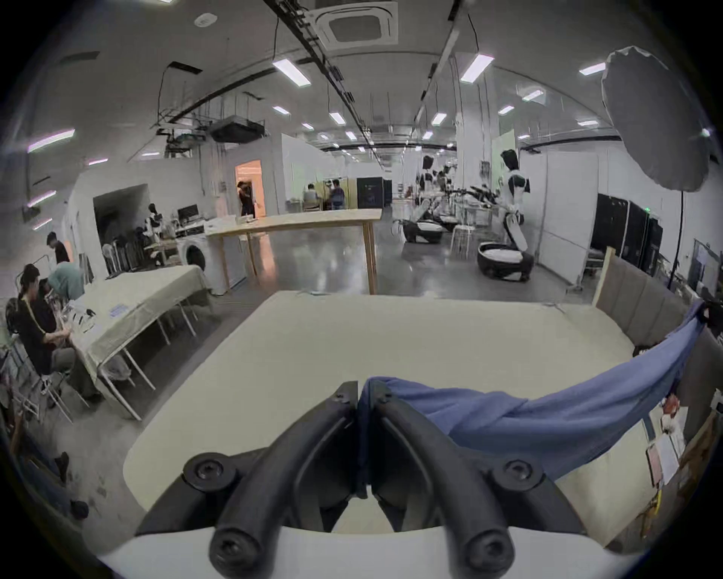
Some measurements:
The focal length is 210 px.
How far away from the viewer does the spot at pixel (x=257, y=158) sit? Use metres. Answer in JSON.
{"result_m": 5.652}
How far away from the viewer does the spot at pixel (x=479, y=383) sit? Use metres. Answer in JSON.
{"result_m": 0.547}
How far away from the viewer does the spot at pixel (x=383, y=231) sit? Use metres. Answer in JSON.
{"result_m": 4.895}
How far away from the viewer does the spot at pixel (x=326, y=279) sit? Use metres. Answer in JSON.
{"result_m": 2.534}
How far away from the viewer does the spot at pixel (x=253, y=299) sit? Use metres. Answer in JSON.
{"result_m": 2.062}
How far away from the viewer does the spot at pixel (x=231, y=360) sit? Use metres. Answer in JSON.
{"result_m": 0.679}
